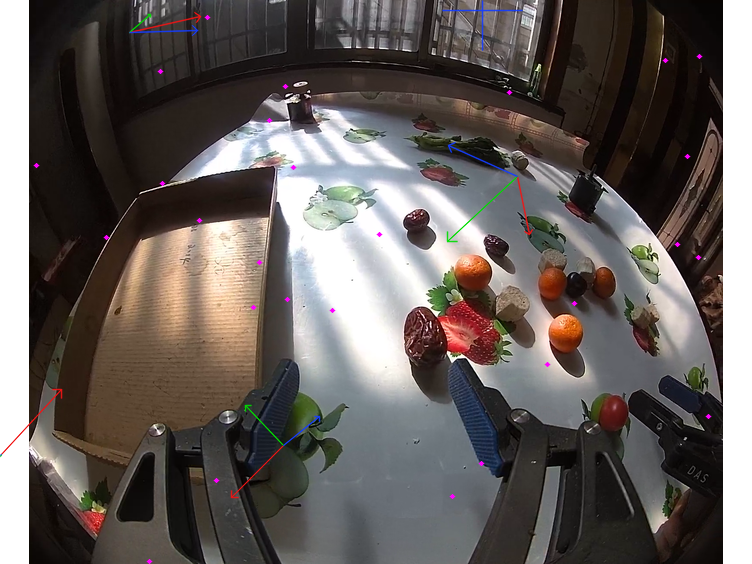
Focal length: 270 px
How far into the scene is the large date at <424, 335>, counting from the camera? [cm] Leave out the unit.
17

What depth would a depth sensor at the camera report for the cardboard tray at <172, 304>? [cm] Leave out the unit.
19

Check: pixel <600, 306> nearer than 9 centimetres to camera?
no

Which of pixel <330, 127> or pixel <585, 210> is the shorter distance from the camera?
pixel <585, 210>

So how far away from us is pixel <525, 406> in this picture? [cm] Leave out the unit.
16

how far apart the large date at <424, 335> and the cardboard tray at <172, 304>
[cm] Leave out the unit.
22

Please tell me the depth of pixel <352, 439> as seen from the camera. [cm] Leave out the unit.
15

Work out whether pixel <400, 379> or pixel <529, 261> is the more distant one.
pixel <529, 261>

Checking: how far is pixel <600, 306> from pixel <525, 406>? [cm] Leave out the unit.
17

